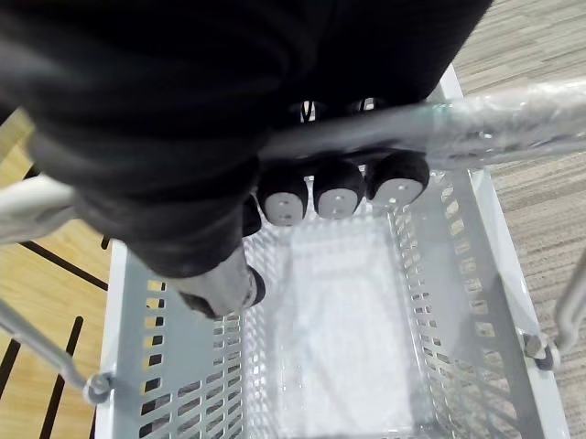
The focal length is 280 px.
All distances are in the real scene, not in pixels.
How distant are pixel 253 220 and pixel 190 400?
203 mm

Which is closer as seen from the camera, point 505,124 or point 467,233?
point 505,124

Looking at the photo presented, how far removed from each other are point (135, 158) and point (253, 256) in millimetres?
340

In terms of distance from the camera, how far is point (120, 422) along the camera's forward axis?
0.164m

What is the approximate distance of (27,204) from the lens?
0.077 metres

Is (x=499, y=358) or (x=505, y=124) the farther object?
(x=499, y=358)

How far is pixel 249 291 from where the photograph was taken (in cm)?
9.8

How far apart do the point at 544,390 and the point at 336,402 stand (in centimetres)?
23.8

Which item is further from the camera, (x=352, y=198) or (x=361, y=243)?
(x=361, y=243)

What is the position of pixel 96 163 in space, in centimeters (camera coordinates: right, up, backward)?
(-3.3, 1.2, -4.8)

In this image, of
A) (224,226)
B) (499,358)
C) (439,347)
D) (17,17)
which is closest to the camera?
(17,17)

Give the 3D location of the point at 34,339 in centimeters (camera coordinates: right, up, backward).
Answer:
(-12.5, -5.5, -13.6)

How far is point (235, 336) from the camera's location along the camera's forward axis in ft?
1.086

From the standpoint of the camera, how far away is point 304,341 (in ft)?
1.138

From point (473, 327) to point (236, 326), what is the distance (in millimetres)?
246

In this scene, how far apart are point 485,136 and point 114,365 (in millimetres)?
216

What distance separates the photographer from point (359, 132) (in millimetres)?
79

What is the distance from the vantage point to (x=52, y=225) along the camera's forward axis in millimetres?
84

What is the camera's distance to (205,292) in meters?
0.083

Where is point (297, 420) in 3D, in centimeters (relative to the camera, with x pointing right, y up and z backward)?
(1.4, -22.2, -32.2)

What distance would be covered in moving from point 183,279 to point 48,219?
45mm

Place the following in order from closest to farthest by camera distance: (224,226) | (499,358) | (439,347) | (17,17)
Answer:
1. (17,17)
2. (224,226)
3. (499,358)
4. (439,347)

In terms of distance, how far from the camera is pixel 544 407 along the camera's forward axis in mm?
127
